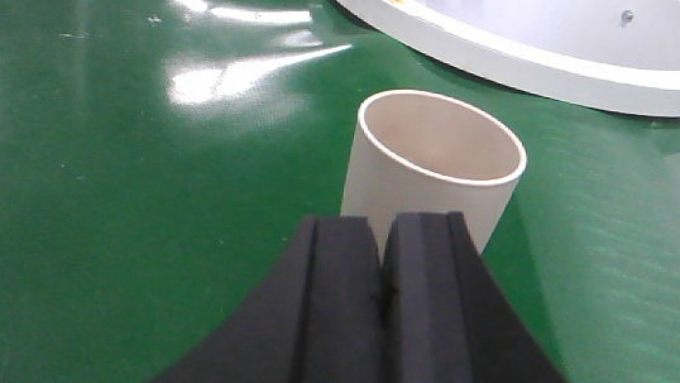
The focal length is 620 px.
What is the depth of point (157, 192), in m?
0.351
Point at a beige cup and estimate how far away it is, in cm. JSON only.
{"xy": [427, 152], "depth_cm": 32.4}
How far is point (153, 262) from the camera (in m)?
0.305
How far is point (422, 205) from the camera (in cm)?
25.7
